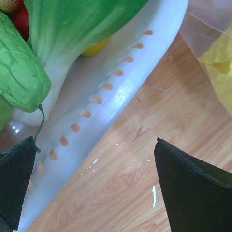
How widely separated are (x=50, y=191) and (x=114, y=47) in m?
0.144

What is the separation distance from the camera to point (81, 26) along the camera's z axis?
0.521ft

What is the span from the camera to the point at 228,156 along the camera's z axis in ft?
1.145

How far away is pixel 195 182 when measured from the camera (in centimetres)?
9.1

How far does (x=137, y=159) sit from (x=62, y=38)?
20.5 centimetres

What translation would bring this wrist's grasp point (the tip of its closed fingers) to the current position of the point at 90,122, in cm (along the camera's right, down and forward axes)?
(-0.2, -1.5, -1.2)

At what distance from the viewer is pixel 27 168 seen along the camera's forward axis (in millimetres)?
124

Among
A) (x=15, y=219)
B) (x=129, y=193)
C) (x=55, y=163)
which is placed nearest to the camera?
(x=15, y=219)

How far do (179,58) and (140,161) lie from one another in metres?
0.161

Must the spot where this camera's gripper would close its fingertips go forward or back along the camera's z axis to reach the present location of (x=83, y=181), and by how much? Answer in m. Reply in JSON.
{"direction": "forward", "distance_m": 0.139}

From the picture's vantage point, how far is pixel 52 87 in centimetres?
18.8

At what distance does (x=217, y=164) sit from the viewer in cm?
34.5

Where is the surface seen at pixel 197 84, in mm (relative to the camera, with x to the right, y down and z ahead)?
(122, -47, 326)

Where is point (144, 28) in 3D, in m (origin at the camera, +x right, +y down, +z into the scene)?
(0.020, -0.062, 0.150)

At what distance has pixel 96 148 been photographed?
290 mm

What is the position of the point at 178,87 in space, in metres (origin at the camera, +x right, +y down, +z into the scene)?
(0.092, -0.042, 0.318)

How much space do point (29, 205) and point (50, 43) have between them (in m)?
0.123

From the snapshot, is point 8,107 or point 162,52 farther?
point 8,107

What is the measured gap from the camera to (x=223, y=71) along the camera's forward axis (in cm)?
22.2

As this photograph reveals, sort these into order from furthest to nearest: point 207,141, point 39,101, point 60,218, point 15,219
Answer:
point 207,141 → point 60,218 → point 39,101 → point 15,219

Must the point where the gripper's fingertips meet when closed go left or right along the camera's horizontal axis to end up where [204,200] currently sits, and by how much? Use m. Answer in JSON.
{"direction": "right", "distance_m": 0.049}

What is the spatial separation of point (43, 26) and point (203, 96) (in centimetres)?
25.9

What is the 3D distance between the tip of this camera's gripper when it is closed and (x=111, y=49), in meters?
0.109

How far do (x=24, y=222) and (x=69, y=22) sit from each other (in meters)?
0.143

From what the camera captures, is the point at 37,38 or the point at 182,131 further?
the point at 182,131

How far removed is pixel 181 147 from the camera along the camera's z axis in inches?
12.82

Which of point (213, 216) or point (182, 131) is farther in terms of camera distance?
point (182, 131)
